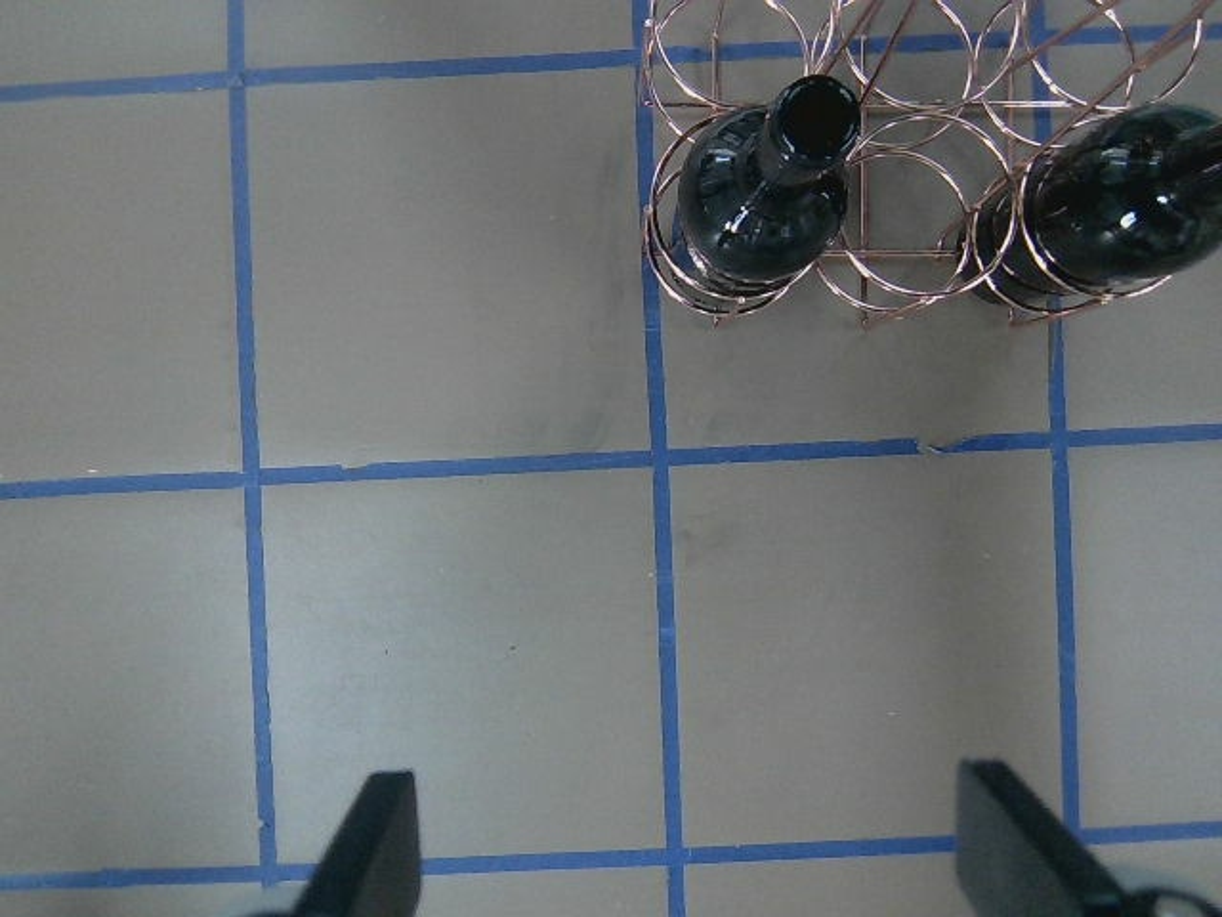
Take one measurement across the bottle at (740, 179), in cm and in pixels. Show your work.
Physical span: about 6.8 cm
Edges: (683, 170), (847, 196)
Span in pixels = sqrt((847 - 683)^2 + (196 - 170)^2) = 166 px
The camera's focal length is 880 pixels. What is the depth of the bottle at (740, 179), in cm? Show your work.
Distance from the camera = focal length * physical span / span in pixels = 880 * 6.8 / 166 = 36.0 cm
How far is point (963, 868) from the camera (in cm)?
14.3
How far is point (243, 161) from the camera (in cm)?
52.4
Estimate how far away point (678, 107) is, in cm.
52.2
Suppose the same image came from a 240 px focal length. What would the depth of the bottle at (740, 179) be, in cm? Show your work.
Distance from the camera = focal length * physical span / span in pixels = 240 * 6.8 / 166 = 9.8 cm
